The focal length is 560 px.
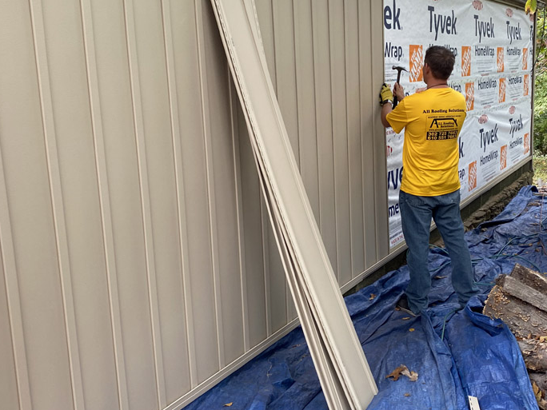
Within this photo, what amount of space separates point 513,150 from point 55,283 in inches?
288

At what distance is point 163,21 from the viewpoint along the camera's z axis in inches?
105

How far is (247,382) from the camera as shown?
3285mm

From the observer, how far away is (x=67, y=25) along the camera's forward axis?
89.2 inches

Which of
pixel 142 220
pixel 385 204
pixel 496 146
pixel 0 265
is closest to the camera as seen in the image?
pixel 0 265

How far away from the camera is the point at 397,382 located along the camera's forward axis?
318 centimetres

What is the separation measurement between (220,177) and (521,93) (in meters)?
6.81

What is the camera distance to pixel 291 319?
3792 mm

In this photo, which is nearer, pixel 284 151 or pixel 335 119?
pixel 284 151

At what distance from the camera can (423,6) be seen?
5.03 metres

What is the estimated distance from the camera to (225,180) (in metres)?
3.11

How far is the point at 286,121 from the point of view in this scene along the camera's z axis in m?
3.47

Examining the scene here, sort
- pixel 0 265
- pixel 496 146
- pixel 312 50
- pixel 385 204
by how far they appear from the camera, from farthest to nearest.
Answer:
pixel 496 146 > pixel 385 204 > pixel 312 50 > pixel 0 265

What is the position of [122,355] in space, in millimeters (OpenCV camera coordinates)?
(-677, 677, 2660)

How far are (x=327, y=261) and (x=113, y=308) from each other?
1.14 metres

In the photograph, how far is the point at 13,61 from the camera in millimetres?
2108

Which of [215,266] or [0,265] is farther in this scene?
[215,266]

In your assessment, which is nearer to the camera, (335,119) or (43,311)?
(43,311)

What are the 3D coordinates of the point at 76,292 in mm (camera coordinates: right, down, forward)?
(-810, 357, 2428)

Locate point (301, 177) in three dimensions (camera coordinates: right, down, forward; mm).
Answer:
(183, -180, 3581)

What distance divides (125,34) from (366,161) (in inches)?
95.6

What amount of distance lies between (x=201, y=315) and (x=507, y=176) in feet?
20.3

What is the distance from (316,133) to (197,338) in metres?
1.56
